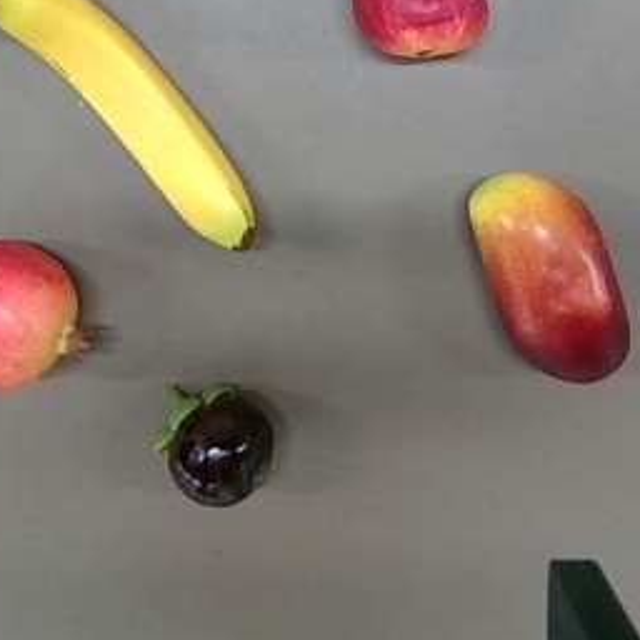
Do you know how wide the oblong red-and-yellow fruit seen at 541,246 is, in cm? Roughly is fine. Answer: 6
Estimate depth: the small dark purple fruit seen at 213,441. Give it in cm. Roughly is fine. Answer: 52
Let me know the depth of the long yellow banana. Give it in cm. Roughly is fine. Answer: 48
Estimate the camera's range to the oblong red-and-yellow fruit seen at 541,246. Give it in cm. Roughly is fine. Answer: 49
